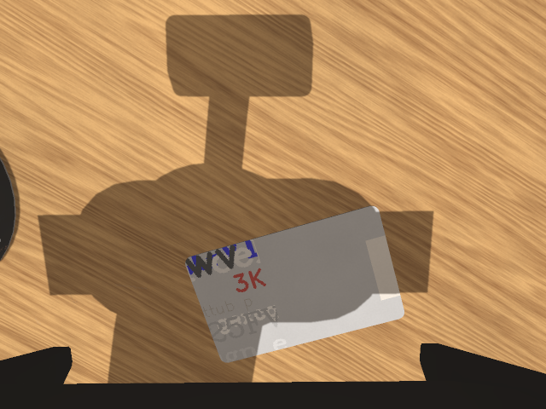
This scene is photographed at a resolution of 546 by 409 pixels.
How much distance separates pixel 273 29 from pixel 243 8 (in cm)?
1.3

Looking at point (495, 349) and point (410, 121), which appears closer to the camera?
point (410, 121)

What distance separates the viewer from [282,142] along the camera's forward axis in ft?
0.583

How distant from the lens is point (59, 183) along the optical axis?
0.184 m

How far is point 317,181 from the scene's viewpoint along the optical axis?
0.594ft

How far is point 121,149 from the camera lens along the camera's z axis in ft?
0.590

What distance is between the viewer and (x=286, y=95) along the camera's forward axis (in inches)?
6.81

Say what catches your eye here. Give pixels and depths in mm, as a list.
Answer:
- card (297, 285): 192 mm

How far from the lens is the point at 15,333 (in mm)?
202

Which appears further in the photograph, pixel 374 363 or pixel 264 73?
pixel 374 363

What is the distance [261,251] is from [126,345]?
3.07 inches

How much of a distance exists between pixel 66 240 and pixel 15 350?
0.203 feet

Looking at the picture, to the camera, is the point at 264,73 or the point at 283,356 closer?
the point at 264,73

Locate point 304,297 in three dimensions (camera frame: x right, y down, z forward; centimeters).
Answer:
(1.4, 4.1, 19.3)

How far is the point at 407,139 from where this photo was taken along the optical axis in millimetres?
176

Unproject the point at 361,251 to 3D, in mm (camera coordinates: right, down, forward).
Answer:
(38, 20, 188)

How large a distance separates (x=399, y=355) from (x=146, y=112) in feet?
0.505

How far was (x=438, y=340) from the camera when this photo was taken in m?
0.198
